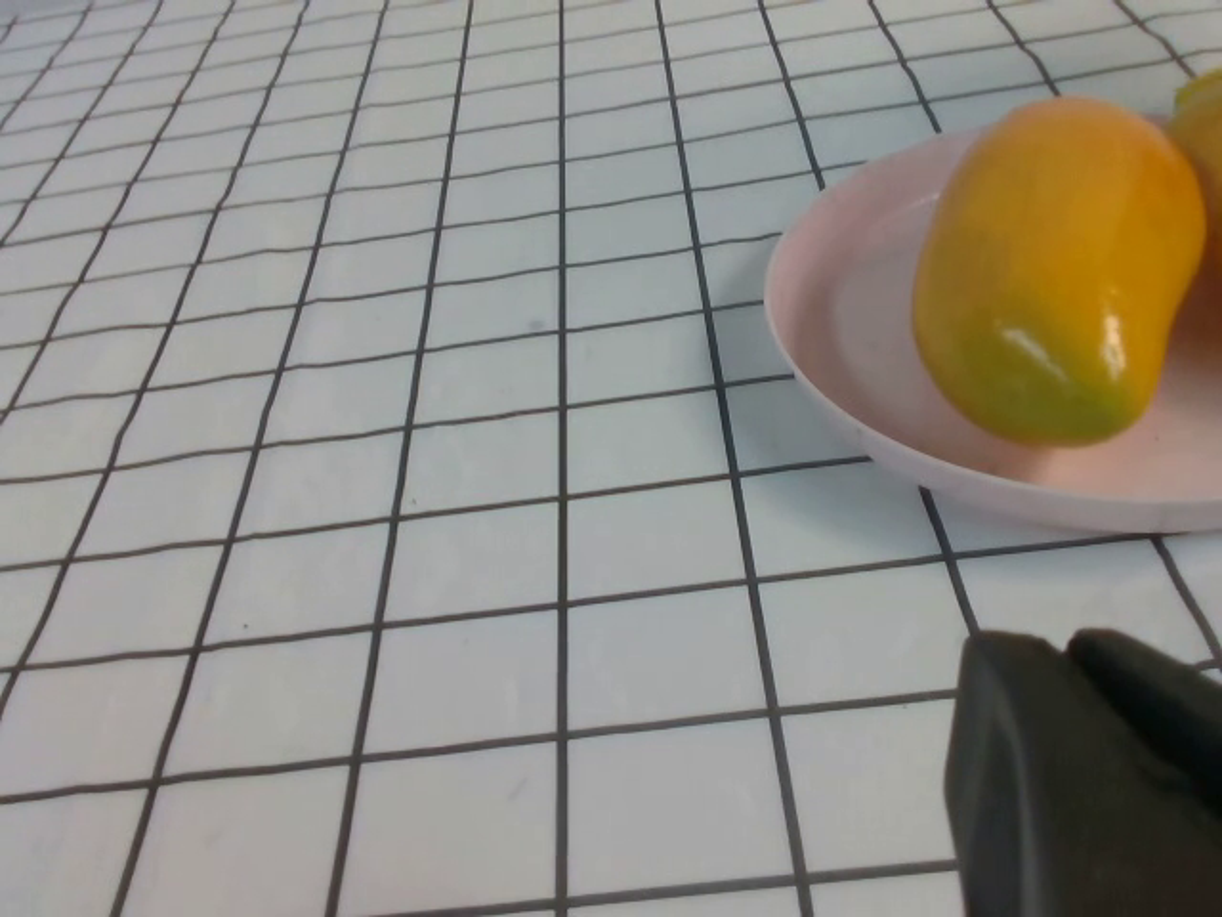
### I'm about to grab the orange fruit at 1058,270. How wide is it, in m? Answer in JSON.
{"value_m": 0.061}

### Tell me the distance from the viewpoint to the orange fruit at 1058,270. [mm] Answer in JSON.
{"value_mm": 262}

